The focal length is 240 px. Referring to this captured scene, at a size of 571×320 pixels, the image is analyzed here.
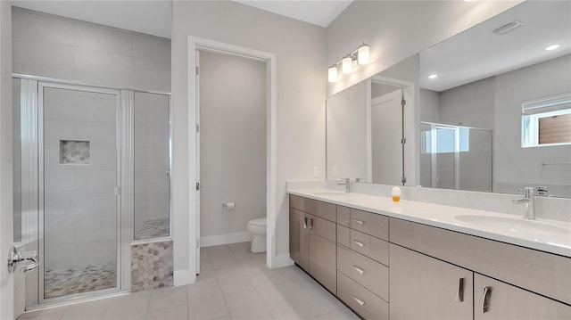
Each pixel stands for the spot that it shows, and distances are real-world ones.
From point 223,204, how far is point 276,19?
8.26 feet

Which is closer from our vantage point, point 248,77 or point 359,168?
point 359,168

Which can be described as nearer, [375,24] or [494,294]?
[494,294]

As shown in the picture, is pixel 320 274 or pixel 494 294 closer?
pixel 494 294

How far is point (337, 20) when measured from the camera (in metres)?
2.81

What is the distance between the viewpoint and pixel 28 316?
1.83 metres

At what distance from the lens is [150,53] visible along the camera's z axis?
3172 mm

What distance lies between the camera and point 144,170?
104 inches

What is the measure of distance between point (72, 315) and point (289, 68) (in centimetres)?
295

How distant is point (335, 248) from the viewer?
6.41ft

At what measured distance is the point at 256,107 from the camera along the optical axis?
3.80 metres

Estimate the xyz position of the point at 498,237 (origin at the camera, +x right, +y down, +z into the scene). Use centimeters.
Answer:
(81, 30, 93)

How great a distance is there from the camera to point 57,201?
2439mm

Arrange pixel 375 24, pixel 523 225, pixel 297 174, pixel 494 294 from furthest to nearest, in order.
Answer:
pixel 297 174 > pixel 375 24 > pixel 523 225 > pixel 494 294

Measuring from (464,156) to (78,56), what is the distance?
3.96m

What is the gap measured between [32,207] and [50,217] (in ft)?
0.70

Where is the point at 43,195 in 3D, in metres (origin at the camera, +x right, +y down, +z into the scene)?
(-2.25, 0.33, 2.26)

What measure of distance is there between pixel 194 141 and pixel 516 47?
2.43 m

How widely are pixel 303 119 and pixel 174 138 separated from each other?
143cm

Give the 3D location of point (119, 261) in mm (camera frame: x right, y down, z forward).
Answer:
(-1593, 974, 2330)

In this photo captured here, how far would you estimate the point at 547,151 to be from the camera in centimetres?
122

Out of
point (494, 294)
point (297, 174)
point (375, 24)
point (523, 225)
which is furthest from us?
point (297, 174)

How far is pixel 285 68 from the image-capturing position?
2799mm
